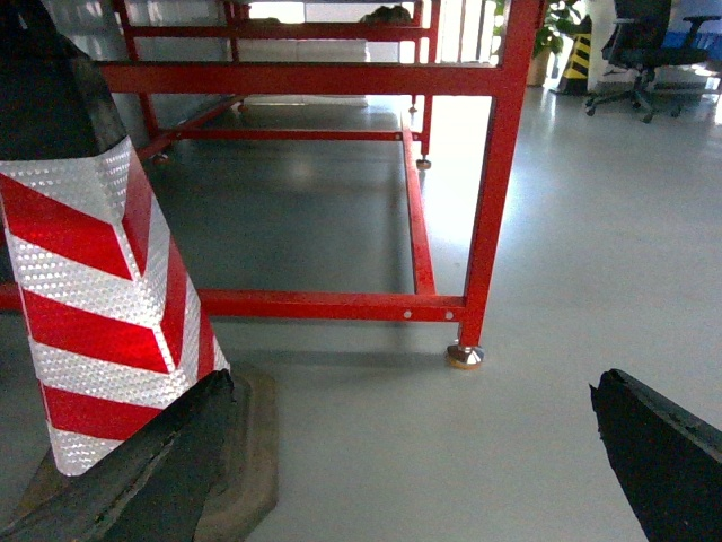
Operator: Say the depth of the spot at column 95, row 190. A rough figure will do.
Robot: 47 cm
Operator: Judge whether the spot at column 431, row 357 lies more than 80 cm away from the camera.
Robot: yes
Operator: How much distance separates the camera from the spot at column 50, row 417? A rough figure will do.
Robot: 57 cm
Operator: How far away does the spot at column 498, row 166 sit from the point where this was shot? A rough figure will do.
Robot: 73 cm
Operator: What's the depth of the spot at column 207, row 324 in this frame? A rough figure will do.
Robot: 72 cm
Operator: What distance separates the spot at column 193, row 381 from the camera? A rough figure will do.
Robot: 62 cm
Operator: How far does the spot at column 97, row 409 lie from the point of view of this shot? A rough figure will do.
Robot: 57 cm
